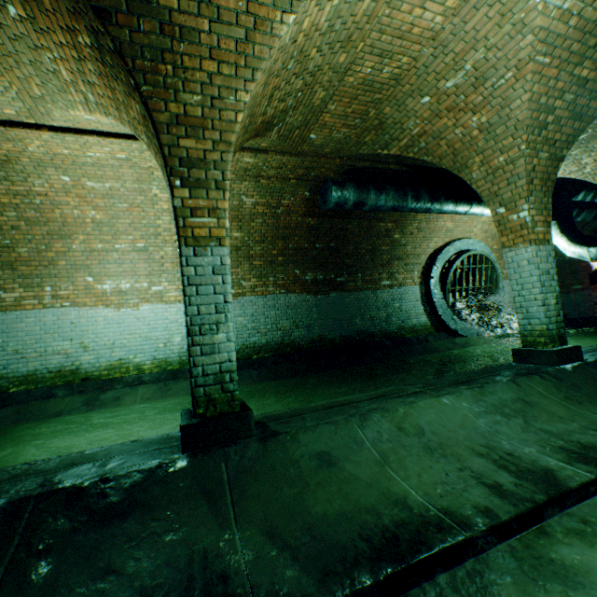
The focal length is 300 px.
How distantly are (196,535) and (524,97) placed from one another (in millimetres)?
5918

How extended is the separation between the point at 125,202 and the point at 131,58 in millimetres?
4548

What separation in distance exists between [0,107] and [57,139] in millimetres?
671

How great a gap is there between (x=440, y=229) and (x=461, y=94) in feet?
19.9

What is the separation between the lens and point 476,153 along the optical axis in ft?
15.9

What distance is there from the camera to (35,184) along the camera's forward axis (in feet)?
18.5

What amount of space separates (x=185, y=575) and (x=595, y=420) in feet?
13.0

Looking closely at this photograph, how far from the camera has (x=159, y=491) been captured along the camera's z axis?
216 cm

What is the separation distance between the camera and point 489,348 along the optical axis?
920 cm

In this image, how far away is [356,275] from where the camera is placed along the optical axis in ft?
30.2

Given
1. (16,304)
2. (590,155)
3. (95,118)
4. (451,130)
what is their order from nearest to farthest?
(95,118) → (451,130) → (16,304) → (590,155)

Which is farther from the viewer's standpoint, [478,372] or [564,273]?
[564,273]

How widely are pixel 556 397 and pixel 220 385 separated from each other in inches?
152

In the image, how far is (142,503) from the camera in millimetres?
2070

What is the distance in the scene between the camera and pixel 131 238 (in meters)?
6.85

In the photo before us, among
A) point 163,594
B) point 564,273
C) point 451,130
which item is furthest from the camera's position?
point 564,273

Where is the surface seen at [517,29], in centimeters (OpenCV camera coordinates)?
(255, -314, 348)

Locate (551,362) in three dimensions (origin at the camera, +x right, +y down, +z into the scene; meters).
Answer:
(3.67, 0.93, 4.32)

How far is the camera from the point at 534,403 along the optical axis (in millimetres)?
3393

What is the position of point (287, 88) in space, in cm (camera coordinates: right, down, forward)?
(-14, -270, 383)

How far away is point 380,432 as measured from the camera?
2826 millimetres

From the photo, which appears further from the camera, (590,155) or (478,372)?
(590,155)

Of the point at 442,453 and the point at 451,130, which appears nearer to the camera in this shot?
the point at 442,453
